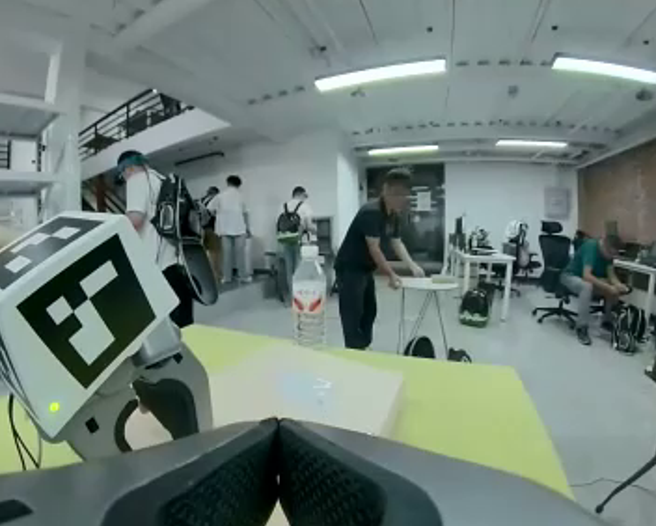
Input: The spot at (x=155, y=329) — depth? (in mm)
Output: 133mm, roughly.
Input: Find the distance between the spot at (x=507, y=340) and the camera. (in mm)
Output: Close to 2725mm.
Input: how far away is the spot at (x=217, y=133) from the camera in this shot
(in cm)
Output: About 427.9cm.
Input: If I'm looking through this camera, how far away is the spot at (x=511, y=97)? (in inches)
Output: Approximately 135.3in.
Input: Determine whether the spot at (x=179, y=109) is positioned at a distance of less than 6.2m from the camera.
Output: Yes.
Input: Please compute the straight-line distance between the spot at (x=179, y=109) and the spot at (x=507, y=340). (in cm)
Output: I'd say 627.7cm.
